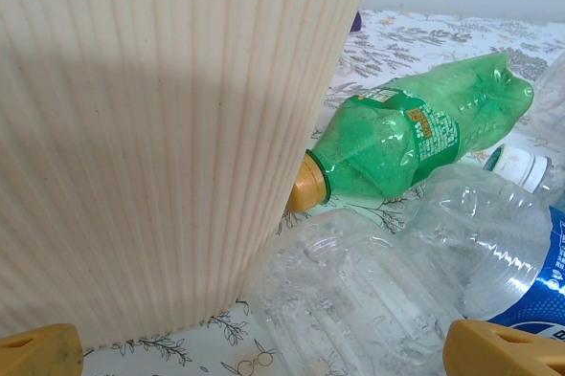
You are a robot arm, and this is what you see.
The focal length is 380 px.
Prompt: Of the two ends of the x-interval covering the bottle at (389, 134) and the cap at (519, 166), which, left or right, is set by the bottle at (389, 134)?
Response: Left

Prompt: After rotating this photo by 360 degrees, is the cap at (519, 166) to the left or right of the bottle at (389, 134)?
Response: Right

